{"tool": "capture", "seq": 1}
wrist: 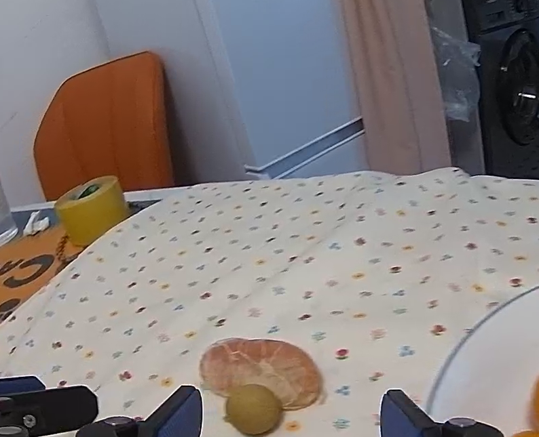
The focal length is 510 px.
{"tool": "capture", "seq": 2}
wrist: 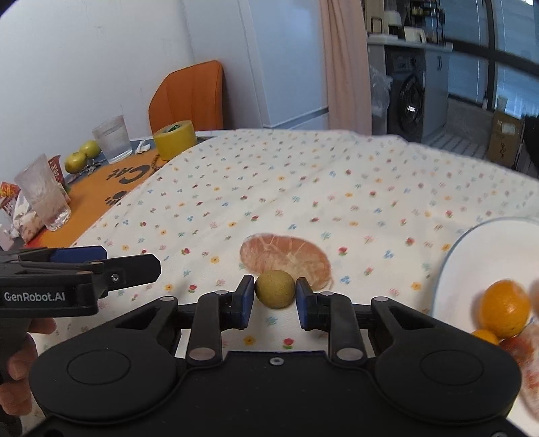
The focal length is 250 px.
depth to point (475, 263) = 13 cm.
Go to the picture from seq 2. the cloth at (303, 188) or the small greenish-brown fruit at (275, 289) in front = The small greenish-brown fruit.
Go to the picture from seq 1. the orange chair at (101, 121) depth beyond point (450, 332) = 95 cm.
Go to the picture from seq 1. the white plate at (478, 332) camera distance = 21 cm.
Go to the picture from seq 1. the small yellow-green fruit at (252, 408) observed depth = 24 cm.
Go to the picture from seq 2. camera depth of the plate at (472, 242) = 14 cm.
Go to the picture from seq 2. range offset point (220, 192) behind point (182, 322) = 21 cm.
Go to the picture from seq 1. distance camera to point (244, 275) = 38 cm.
